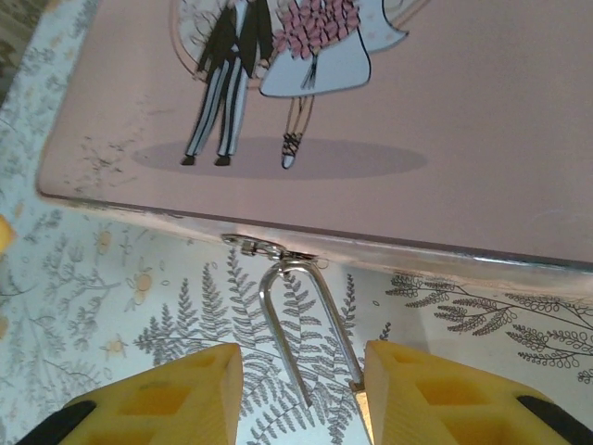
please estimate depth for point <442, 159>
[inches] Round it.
3 inches

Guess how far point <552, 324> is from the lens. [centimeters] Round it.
13 centimeters

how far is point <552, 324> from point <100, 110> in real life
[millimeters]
197 millimeters

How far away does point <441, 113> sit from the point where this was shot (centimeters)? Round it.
8 centimeters

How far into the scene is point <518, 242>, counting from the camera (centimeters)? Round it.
7 centimeters

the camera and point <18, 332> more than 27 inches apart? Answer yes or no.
No

